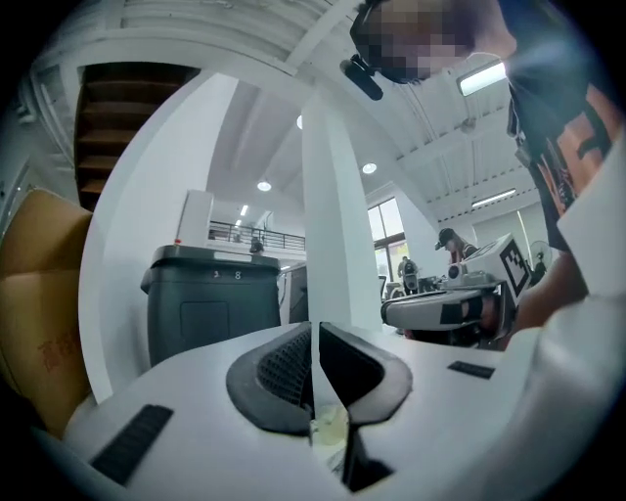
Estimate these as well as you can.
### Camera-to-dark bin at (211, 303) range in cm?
About 42.1 centimetres.

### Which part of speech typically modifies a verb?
An adverb.

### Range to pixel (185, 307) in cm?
About 35.8 centimetres.

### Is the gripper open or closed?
Closed, or nearly so.

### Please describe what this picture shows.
A fisheye view from a gripper shows a bright indoor space with white columns, a large dark bin, a cardboard box and people, one of whom is close to the camera.

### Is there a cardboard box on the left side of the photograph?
Yes, there is.

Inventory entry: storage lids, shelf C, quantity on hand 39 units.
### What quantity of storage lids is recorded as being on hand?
The recorded quantity on hand is 39 units.

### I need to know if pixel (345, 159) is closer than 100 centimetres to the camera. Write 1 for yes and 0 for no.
1

